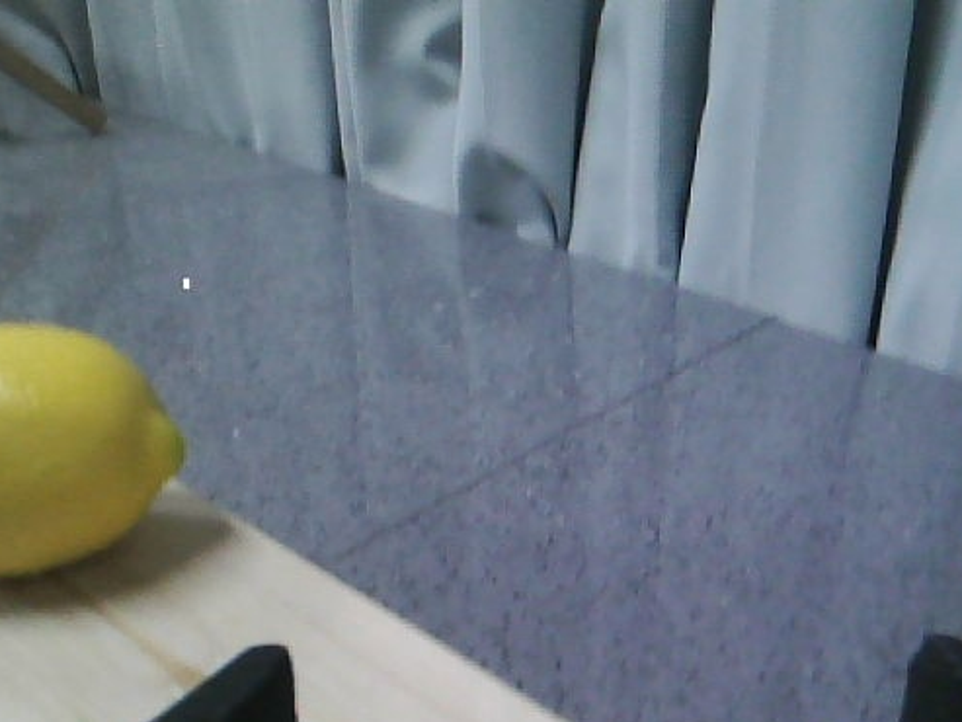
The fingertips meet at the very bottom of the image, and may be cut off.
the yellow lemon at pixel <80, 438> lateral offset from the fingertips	Left by 13.2 centimetres
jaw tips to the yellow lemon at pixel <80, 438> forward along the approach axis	13.0 centimetres
